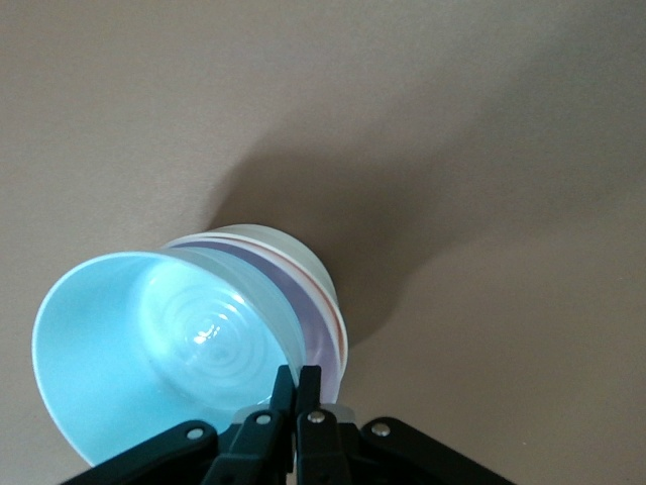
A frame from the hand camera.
<question>Is the white bowl at column 294, row 249 out past 400 mm from the camera?
1: No
2: Yes</question>
<answer>1</answer>
<question>Is pixel column 604, row 16 set back farther from the camera than pixel column 197, row 197?
1: No
2: Yes</question>
<answer>1</answer>
<question>Which is the more distant of pixel column 182, row 245 and pixel column 428, row 340?
1: pixel column 182, row 245
2: pixel column 428, row 340</question>
<answer>2</answer>
